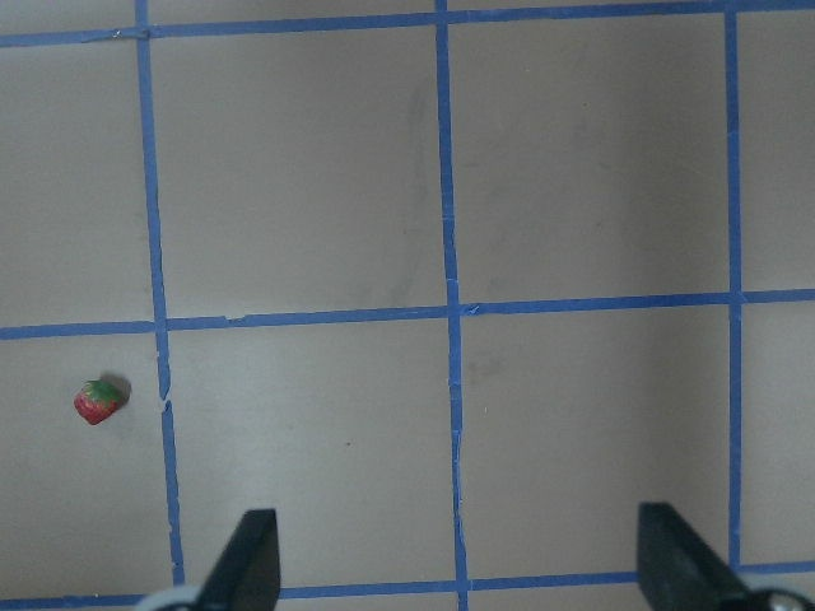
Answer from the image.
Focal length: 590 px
| sideways move to the small red strawberry at (99, 397) | 26.1 centimeters to the left |
| the small red strawberry at (99, 397) approach depth from the fingertips | 30.2 centimeters |
